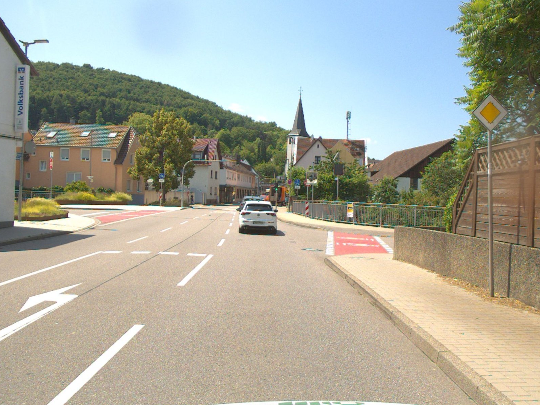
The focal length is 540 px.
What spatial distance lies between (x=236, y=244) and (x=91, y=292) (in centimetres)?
1080

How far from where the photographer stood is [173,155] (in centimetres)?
6392

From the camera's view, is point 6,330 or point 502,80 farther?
point 502,80

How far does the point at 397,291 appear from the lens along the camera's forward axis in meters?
8.77

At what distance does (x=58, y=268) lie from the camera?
447 inches

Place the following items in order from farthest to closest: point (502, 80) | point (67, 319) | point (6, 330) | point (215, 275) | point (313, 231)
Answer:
1. point (313, 231)
2. point (215, 275)
3. point (502, 80)
4. point (67, 319)
5. point (6, 330)

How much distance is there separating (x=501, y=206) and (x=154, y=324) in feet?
18.6

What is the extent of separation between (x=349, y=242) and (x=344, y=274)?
36.4 ft

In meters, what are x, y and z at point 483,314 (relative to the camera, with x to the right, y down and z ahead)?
(2.76, 1.37, 6.95)

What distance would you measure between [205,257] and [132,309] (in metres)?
6.74

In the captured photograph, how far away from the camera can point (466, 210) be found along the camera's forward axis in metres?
10.2

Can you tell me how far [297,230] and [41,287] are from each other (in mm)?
19962

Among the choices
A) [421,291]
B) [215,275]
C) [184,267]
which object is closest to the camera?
[421,291]

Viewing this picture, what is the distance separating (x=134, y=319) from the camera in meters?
6.88

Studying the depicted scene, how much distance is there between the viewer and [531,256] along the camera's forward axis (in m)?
7.60

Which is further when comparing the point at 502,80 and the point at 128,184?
the point at 128,184

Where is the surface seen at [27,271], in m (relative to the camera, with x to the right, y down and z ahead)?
(-4.82, 1.31, 11.04)

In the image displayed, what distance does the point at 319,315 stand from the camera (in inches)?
292

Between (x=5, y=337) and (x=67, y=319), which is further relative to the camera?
(x=67, y=319)

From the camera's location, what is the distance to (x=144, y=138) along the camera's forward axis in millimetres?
64147

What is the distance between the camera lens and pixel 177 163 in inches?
2545

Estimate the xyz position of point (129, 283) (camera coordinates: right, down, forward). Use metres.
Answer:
(-2.44, 1.34, 9.61)

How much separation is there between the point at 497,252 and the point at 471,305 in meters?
1.45
